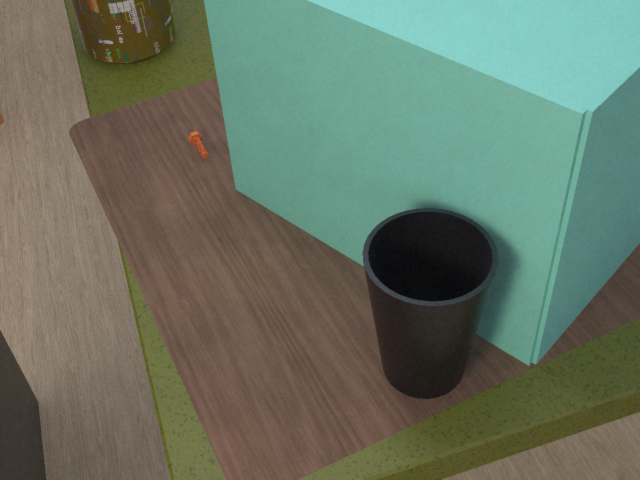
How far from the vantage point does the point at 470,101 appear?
415mm

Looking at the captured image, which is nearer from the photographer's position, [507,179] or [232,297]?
[507,179]

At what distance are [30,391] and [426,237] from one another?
1291 mm

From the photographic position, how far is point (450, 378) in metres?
0.48

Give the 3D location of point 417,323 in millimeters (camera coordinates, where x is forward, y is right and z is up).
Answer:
(432, 51, -44)

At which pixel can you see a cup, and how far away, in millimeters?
[428,272], 494 millimeters

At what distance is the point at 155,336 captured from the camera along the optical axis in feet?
1.77

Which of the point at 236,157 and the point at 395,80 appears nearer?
the point at 395,80

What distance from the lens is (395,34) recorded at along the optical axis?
1.399 feet

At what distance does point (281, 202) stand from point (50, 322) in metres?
1.30

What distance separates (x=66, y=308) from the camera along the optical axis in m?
1.79

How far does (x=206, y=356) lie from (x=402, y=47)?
23.1 cm

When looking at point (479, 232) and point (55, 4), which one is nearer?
point (479, 232)

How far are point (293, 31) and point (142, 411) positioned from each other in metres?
1.25

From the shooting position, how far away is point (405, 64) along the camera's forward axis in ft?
1.42

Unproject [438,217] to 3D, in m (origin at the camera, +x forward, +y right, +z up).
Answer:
(0.467, 0.067, 0.013)

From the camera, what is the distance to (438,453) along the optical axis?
1.541 ft

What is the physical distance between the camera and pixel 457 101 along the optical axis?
16.57 inches
